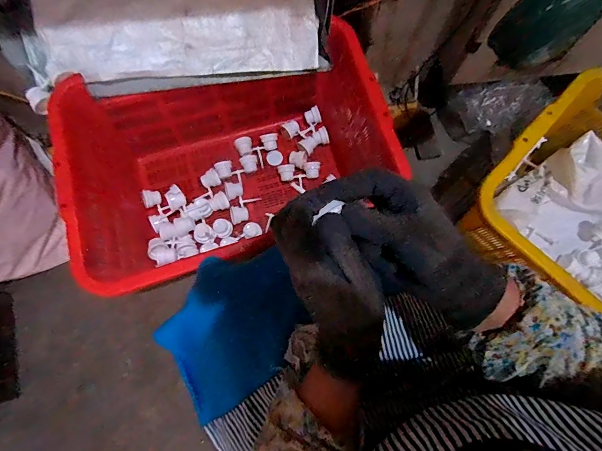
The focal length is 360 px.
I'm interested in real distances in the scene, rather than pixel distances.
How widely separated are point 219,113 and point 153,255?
394 mm

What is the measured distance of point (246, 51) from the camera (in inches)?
29.41

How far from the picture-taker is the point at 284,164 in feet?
3.114

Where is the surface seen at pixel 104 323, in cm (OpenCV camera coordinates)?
(-47.6, 23.8, 87.4)

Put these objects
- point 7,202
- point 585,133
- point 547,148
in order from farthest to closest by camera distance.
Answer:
point 547,148, point 585,133, point 7,202

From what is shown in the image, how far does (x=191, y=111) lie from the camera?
0.909 meters

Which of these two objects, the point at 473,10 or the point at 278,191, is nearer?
the point at 473,10

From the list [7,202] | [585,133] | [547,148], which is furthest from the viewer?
[547,148]

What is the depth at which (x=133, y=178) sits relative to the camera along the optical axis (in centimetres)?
89.7

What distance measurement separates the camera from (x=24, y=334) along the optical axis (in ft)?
2.761

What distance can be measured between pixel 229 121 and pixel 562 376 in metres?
0.868

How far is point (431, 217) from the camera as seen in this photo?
0.296 metres

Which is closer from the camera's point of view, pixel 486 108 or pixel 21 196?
pixel 21 196

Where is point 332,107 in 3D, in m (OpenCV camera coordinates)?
(0.080, -0.295, 0.905)

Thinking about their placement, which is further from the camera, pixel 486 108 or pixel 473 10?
pixel 486 108

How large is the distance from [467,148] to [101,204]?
936 millimetres

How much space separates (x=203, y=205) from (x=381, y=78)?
1.850 ft

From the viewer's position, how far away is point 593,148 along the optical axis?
841mm

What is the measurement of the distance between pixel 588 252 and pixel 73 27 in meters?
1.274

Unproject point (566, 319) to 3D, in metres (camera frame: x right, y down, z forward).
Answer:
(0.221, 0.078, 0.301)

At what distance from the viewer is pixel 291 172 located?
0.940m

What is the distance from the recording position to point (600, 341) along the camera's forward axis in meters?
0.299

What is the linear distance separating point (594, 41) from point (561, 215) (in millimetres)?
513
